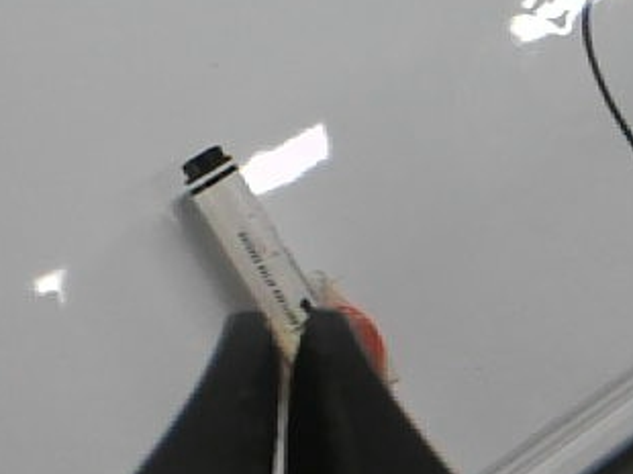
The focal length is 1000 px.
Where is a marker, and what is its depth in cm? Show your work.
Position in the image: (246, 231)
Edges: (234, 263), (278, 237)
Size in pixels = √((278 − 234)² + (263 − 237)²) = 51 px
Physical size ≈ 1.4 cm
Distance = focal length × physical size / size in pixels = 1000 × 1.4 / 51 = 27.5 cm
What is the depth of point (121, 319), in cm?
27.7
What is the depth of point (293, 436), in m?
0.107
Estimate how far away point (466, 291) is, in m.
0.312
